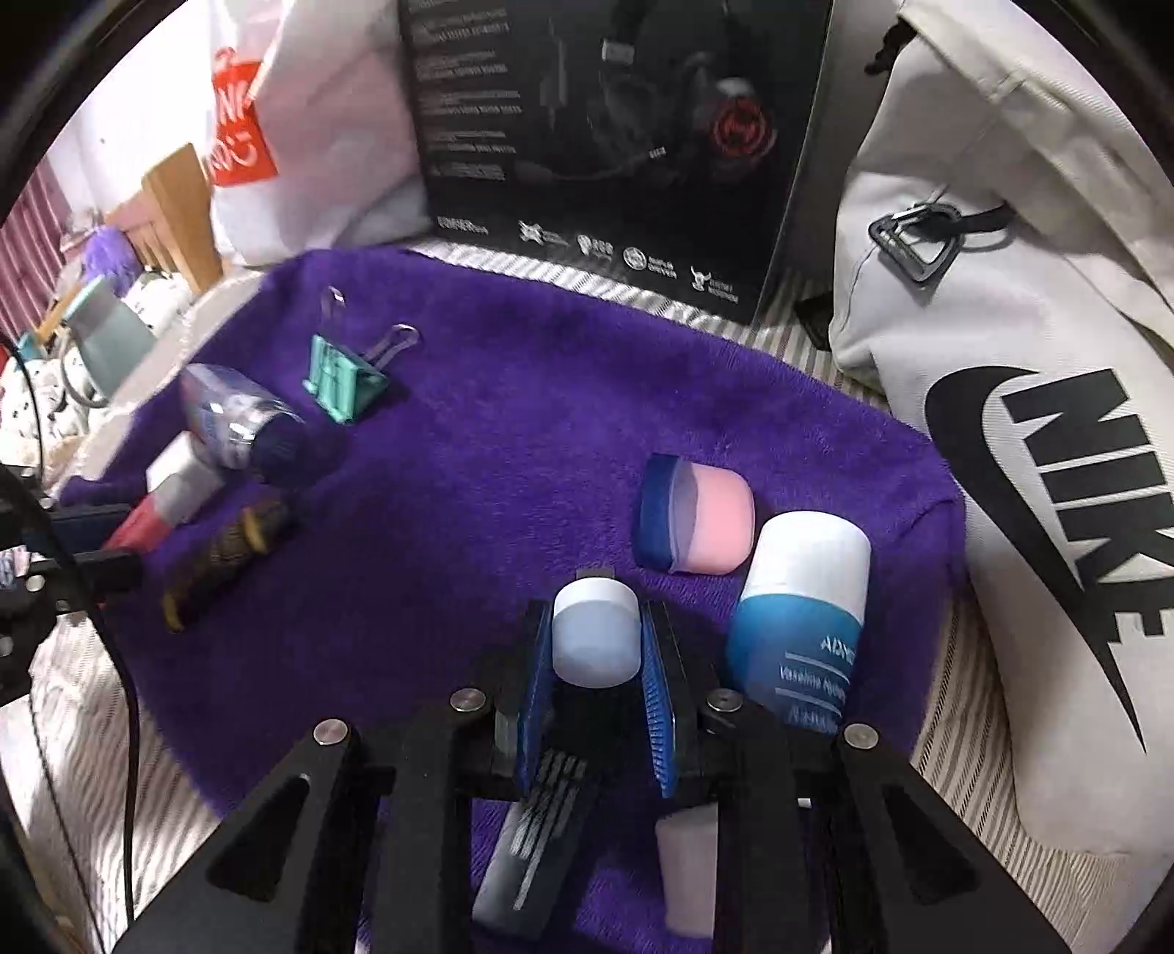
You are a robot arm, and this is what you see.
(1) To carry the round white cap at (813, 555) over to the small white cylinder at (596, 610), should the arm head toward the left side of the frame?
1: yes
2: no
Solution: 1
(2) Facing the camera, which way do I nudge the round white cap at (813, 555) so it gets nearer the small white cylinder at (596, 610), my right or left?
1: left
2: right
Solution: 2
